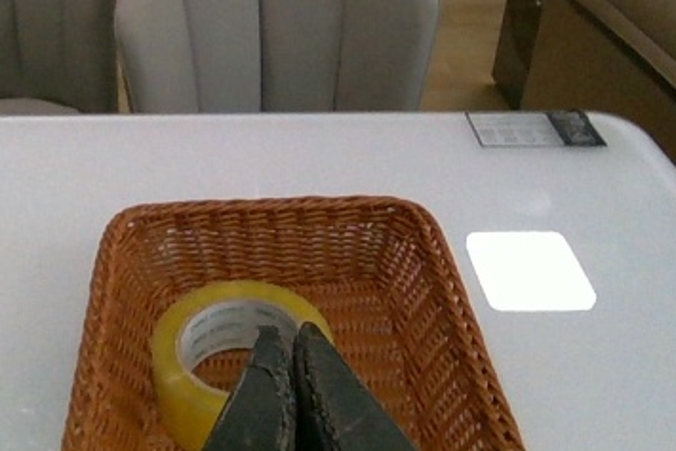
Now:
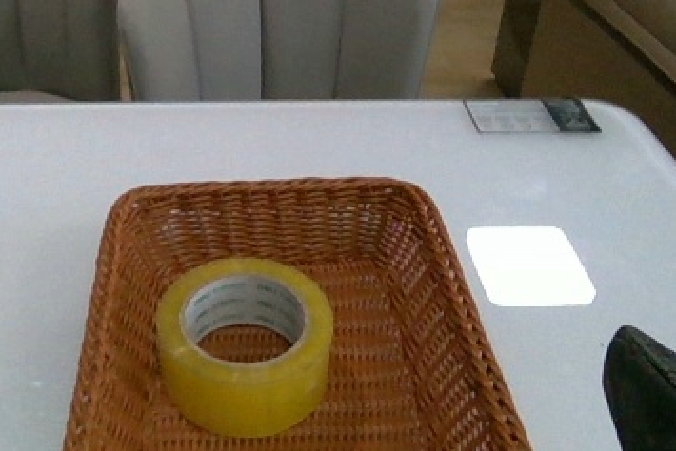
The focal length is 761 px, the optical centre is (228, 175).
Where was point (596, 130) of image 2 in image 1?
[601, 143]
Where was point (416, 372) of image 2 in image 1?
[419, 399]
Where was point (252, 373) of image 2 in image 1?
hidden
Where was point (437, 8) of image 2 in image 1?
[438, 15]
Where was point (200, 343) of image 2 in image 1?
[197, 369]
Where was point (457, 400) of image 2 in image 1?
[462, 431]
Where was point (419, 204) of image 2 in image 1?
[422, 224]
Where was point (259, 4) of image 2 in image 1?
[259, 13]
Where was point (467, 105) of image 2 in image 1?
[470, 118]
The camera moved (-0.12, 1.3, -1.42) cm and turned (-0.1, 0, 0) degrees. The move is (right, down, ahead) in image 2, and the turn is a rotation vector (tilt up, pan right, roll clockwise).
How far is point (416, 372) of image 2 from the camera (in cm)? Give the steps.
Match in image 1: (419, 399)
Lens distortion: small
Without the rotation = (419, 399) rotated by (0.1, 0, 0) degrees = (419, 398)
Parallax in y = 398 - 372 = 26 px
Pixels from centre = 398 - 175 = 223 px
Depth = (focal length * move down - pixels from centre * move ahead) / parallax = (761 * 1.3 - 223 * (-1.42)) / 26 = (989.3 - (-316.66)) / 26 = 1305.96 / 26 = 50.2 cm
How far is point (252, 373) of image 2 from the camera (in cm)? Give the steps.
Match in image 1: hidden, so can't triangulate
Depth by eye ~ 44.1 cm
